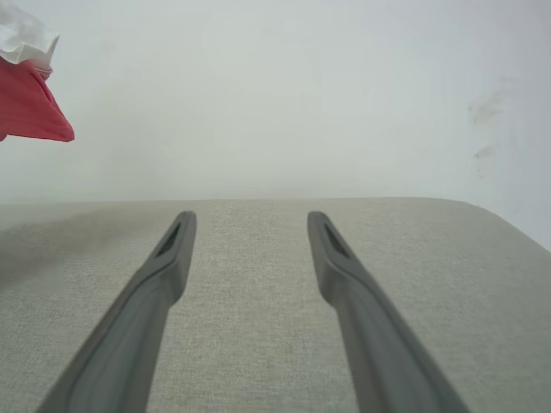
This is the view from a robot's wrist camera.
<question>I need to know which of the point at <189, 127> and the point at <415, 237> is farther from the camera.</question>
<answer>point at <189, 127></answer>
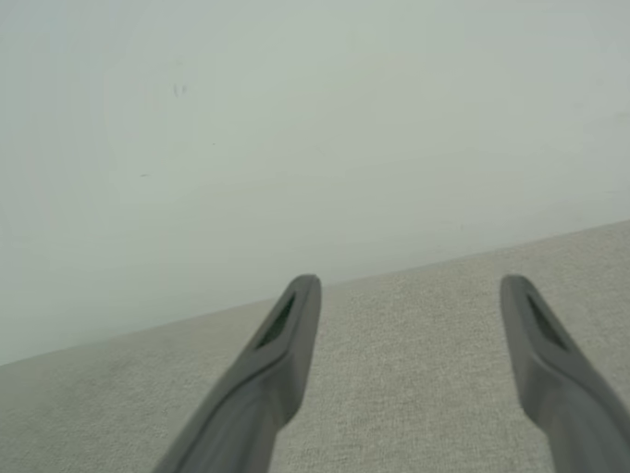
<question>I need to know which of the point at <266, 52> and the point at <353, 456> is farther from the camera.</question>
<answer>point at <266, 52></answer>
